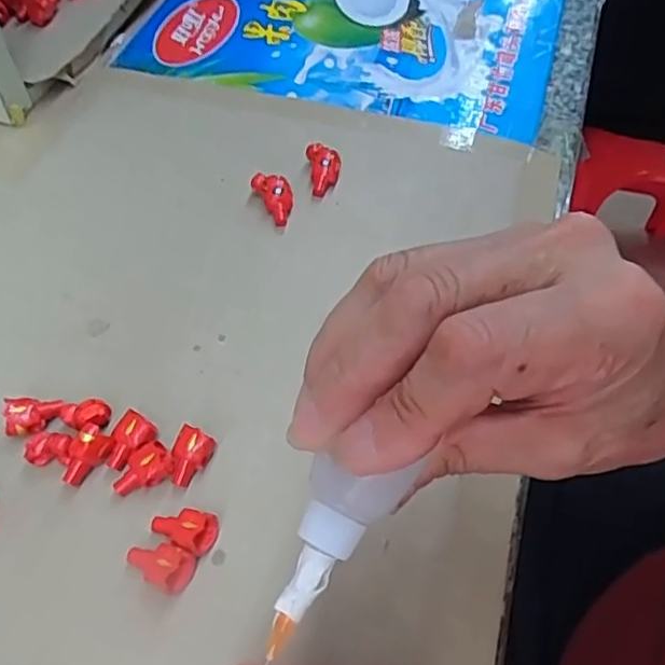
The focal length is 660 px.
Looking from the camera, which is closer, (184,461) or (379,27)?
(184,461)

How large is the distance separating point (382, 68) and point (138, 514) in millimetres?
344

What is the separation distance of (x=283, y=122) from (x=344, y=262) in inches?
4.88

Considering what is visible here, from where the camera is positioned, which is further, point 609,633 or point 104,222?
point 104,222

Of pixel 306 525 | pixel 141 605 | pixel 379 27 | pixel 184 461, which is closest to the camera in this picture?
pixel 306 525

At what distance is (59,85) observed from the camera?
0.452 metres

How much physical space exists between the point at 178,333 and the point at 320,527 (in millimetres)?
177

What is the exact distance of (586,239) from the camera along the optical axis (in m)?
0.168

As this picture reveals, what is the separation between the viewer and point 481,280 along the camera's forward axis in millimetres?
162

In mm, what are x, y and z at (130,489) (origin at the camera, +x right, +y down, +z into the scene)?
(-86, 67, 276)

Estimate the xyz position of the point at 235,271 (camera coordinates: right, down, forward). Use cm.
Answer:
(-5.2, -3.3, 35.1)

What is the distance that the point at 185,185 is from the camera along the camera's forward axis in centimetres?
39.2

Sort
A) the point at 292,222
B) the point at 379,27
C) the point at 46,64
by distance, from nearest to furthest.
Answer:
the point at 292,222 < the point at 46,64 < the point at 379,27

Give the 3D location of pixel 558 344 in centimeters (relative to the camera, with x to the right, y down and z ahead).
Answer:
(5.1, 0.3, 15.0)

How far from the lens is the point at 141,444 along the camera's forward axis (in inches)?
11.16

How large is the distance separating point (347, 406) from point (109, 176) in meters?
0.295

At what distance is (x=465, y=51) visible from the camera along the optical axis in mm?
477

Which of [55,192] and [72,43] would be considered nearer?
[55,192]

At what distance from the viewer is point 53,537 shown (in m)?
0.267

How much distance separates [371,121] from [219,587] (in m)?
0.299

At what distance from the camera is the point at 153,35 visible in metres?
0.487

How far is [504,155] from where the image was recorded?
41.5cm

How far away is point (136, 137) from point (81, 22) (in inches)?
4.84
